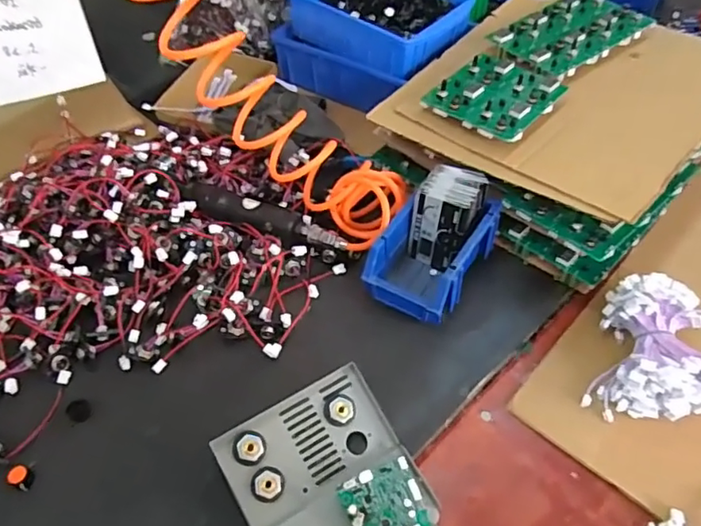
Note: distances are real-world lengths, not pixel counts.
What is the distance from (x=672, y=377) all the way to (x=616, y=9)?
55.0cm

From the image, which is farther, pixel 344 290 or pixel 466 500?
pixel 344 290

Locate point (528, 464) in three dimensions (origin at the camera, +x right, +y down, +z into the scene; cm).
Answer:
(18.0, 20.4, 58.2)

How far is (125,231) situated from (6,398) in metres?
0.230

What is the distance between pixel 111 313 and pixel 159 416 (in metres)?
0.146

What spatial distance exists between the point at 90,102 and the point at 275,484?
2.180ft

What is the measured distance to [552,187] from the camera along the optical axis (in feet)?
2.083

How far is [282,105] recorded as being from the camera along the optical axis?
841 millimetres

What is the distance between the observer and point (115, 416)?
1.968 ft

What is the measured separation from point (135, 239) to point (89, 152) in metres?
0.200

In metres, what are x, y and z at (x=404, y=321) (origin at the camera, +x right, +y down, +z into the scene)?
(0.062, 0.068, 0.660)

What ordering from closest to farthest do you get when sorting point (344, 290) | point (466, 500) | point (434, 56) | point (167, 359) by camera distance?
point (466, 500) < point (167, 359) < point (344, 290) < point (434, 56)

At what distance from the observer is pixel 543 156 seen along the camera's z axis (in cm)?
66.4

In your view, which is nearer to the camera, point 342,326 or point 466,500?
point 466,500

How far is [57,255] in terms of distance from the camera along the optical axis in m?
0.691

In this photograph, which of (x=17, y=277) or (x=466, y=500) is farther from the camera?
(x=17, y=277)

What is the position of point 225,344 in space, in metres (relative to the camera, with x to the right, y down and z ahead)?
(-0.141, 0.092, 0.639)

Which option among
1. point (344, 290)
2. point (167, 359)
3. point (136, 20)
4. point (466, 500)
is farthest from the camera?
point (136, 20)

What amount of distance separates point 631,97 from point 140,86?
821 millimetres

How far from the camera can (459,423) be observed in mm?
606

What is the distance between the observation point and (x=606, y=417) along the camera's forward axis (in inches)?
23.20

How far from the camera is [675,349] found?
1.933 feet

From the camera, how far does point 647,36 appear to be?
2.648ft
